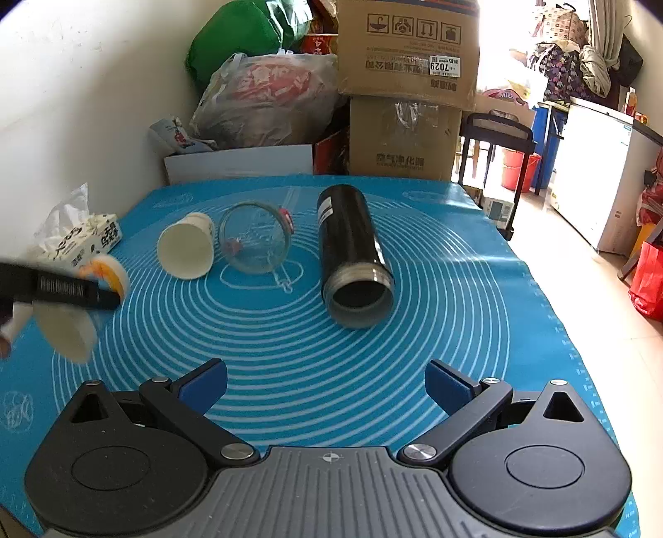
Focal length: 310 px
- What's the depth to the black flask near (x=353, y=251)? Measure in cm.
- about 26.5 centimetres
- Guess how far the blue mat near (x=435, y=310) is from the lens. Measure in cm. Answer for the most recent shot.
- about 29.6 centimetres
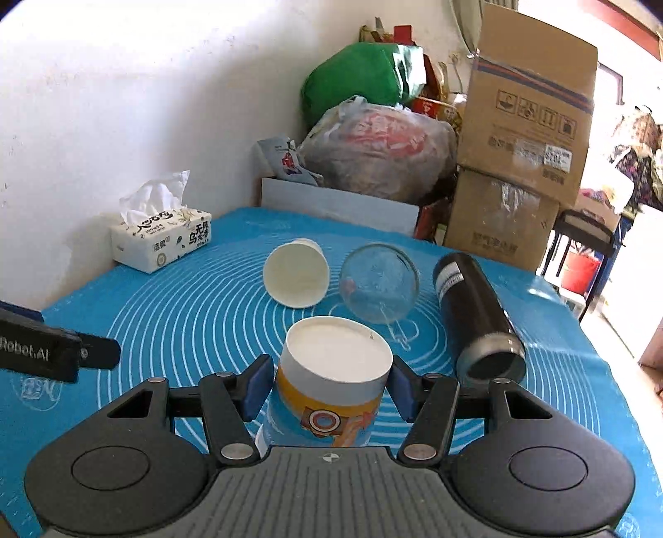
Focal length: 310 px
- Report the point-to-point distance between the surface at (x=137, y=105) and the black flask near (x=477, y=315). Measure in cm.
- about 48.1 centimetres
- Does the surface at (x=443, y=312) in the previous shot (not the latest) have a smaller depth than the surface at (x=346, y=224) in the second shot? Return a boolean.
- true
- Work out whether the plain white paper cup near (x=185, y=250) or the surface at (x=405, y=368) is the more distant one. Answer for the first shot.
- the plain white paper cup near (x=185, y=250)
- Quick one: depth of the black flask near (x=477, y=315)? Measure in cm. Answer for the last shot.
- about 25.1 centimetres
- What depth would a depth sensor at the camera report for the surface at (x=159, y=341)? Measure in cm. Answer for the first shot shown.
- about 26.3 centimetres
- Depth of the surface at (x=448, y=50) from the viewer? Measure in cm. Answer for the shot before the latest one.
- about 39.6 centimetres
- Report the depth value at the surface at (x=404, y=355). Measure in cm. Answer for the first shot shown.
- about 25.4 centimetres
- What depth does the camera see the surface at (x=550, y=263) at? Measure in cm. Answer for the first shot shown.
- about 121.5 centimetres
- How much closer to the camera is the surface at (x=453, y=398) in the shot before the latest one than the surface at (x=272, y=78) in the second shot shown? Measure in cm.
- 48.6 centimetres
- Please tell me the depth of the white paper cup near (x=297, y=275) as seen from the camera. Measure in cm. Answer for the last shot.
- about 31.3 centimetres
